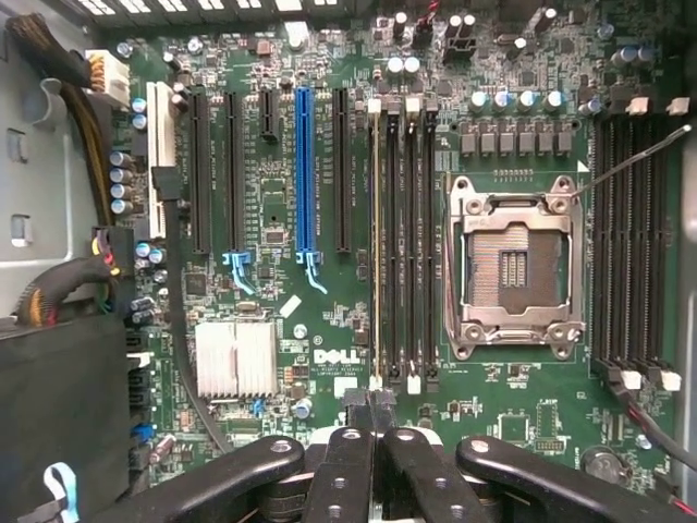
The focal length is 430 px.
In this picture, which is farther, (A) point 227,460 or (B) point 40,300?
(B) point 40,300

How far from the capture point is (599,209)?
0.765ft

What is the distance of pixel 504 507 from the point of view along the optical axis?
96mm

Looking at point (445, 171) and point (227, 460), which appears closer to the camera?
point (227, 460)

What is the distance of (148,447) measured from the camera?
0.256m

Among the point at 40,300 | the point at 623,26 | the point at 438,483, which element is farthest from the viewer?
the point at 623,26

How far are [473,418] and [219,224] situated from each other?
0.610ft

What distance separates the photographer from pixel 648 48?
0.767 ft

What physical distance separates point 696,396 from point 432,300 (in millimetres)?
151

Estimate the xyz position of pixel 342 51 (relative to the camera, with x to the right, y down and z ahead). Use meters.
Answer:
(-0.003, -0.122, 0.242)

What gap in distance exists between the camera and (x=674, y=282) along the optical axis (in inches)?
9.34

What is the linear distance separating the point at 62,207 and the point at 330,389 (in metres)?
0.175

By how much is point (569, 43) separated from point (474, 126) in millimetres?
69

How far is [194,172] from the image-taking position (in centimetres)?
24.0

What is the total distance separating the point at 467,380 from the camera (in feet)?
0.809

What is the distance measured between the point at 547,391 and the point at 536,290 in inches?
2.34

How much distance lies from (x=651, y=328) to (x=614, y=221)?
63 mm

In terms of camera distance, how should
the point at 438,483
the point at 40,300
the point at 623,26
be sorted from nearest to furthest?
the point at 438,483 → the point at 40,300 → the point at 623,26

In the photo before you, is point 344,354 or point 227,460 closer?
point 227,460

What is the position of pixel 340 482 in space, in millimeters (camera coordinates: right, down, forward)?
(-1, 43, 86)

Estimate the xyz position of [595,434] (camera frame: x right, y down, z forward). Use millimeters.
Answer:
(143, 97, 245)

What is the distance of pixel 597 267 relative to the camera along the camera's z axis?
0.238m

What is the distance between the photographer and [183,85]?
24.0 centimetres
